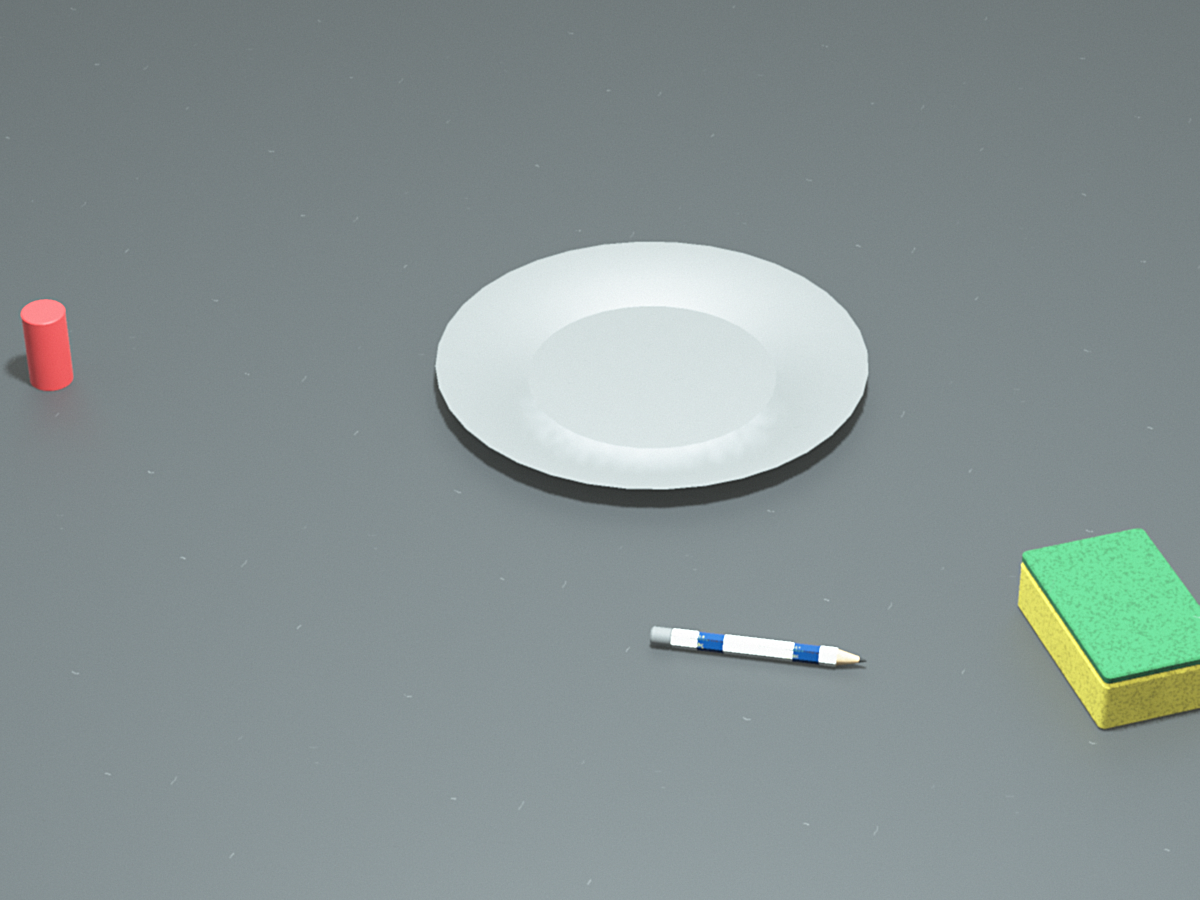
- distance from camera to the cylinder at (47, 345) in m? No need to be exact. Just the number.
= 2.0
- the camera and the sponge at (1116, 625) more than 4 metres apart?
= No
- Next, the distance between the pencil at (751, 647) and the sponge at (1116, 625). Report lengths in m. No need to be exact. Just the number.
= 0.2
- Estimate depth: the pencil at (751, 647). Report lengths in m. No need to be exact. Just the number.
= 1.8
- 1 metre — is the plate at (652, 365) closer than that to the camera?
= No
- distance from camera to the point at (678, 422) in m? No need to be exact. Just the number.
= 1.9
